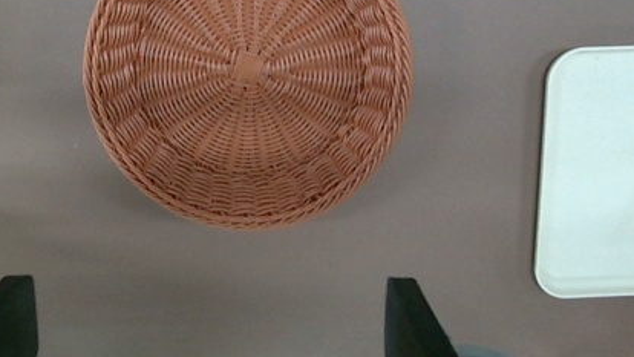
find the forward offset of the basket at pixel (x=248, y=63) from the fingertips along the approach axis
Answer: 16.4 inches
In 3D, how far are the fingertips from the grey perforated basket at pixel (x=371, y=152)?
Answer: No grey perforated basket in view, so I can't say.
